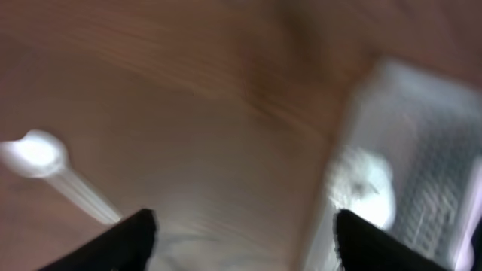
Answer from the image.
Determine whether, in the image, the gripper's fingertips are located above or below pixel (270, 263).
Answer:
The gripper's fingertips appear above pixel (270, 263) in the image.
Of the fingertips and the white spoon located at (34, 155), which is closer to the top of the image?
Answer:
The white spoon located at (34, 155) is closer to the top edge than the fingertips.
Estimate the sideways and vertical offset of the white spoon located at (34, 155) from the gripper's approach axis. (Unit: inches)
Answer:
Go 11 in to the left and 4 in down.
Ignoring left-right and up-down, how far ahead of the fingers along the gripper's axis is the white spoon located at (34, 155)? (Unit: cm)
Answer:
Still 22 cm.
